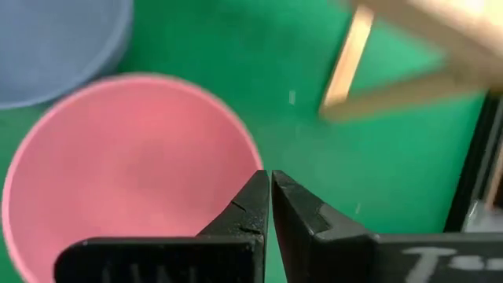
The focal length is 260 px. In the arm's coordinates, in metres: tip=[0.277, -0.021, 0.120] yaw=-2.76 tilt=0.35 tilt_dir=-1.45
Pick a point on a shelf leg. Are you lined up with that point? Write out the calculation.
Shelf leg: pixel (349, 55)
Where the gripper would land: (256, 166)
Gap right in the image ≈ 0.100 m
Gap up in the image ≈ 0.101 m
Image right, in the arm's axes = (cos(yaw), sin(yaw)) = (cos(-2.76), sin(-2.76)) = (-0.928, -0.372)
Image up, in the arm's axes = (-sin(yaw), cos(yaw)) = (0.372, -0.928)
Move = gap right · image right + gap up · image up = 0.100 · (-0.928, -0.372) + 0.101 · (0.372, -0.928) = (-0.055, -0.131) m
Target = tip + move = (0.277, -0.021) + (-0.055, -0.131) = (0.222, -0.152) m
Distance to move = √((-0.055)² + (-0.131)²) = 0.142 m
Lined up (within 0.02 m)? 0.142 ≥ 0.02, so no
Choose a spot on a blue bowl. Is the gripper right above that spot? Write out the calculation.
Blue bowl: pixel (55, 48)
Where the gripper would land: (256, 166)
Gap right in the image ≈ -0.170 m
Gap up in the image ≈ 0.097 m
Image right, in the arm's axes = (cos(yaw), sin(yaw)) = (cos(-2.76), sin(-2.76)) = (-0.928, -0.372)
Image up, in the arm's axes = (-sin(yaw), cos(yaw)) = (0.372, -0.928)
Move = gap right · image right + gap up · image up = -0.170 · (-0.928, -0.372) + 0.097 · (0.372, -0.928) = (0.194, -0.027) m
Target = tip + move = (0.277, -0.021) + (0.194, -0.027) = (0.471, -0.048) m
Distance to move = √(0.194² + (-0.027)²) = 0.196 m
Lined up (within 0.02 m)? 0.196 ≥ 0.02, so no
